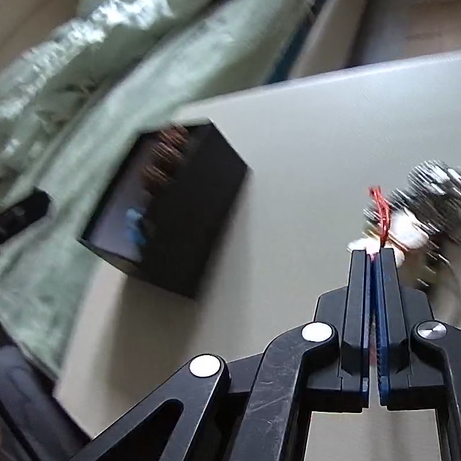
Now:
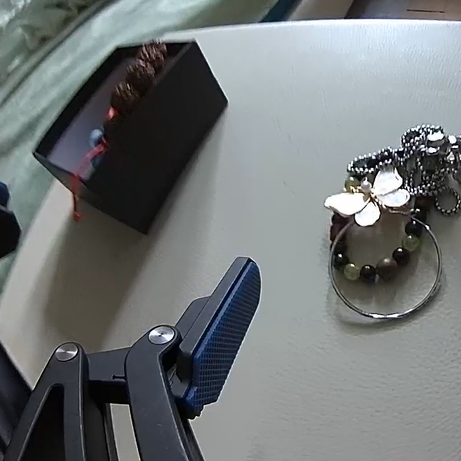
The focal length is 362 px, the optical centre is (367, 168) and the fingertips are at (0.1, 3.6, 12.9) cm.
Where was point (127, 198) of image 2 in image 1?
[170, 269]
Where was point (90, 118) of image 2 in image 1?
[125, 201]
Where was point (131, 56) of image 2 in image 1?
[153, 139]
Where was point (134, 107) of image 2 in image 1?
[167, 188]
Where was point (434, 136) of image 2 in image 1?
[439, 175]
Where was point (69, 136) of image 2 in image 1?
[109, 220]
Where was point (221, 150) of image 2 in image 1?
[251, 215]
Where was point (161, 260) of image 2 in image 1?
[211, 321]
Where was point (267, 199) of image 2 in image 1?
[299, 253]
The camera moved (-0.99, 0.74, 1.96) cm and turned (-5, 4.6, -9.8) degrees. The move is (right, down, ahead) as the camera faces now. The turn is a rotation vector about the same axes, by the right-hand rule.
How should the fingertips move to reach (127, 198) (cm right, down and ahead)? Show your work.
Same point in image 1: (170, 269)
Lens distortion: too large to triangulate
Depth ~ 17.4 cm
Right of the camera ~ -13.8 cm
Down from the camera ~ 1.7 cm
From the fingertips = (right, down, depth) - fingertips = (-13.8, 1.7, 17.4) - (0.1, 3.6, 12.9) = (-13.9, -1.9, 4.5) cm
Is that point where the fingertips would close? no
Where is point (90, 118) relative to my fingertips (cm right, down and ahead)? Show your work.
Same point in image 1: (125, 201)
Lens distortion: too large to triangulate
Depth ~ 22.1 cm
Right of the camera ~ -21.9 cm
Down from the camera ~ -4.0 cm
From the fingertips = (right, down, depth) - fingertips = (-21.9, -4.0, 22.1) - (0.1, 3.6, 12.9) = (-22.0, -7.6, 9.2) cm
Is that point where the fingertips would close? no
